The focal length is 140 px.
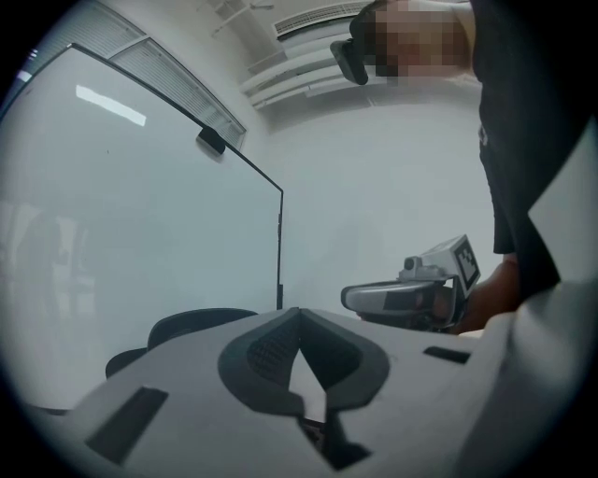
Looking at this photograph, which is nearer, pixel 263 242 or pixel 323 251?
pixel 263 242

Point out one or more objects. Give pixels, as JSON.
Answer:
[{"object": "glass board", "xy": [140, 233]}]

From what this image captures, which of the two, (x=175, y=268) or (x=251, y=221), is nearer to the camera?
(x=175, y=268)

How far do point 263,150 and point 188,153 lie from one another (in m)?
1.091

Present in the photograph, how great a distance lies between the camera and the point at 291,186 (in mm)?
1099

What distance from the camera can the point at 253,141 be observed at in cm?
112.3

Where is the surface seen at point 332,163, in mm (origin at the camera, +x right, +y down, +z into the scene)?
(265, -600, 1025)

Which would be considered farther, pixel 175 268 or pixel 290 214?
pixel 290 214

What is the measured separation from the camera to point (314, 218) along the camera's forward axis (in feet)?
3.207

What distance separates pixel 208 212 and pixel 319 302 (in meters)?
0.784

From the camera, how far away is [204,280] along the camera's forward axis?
40.1cm

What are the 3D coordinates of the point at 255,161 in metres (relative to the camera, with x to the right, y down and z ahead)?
(-0.392, -0.704, 1.158)

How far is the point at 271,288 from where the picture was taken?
713 millimetres

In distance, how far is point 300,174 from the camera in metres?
1.097

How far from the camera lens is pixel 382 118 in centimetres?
95.7

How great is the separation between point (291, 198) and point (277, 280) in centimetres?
63.5

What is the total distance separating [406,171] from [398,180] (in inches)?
4.66

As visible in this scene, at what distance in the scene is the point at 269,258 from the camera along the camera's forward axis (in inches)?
28.44
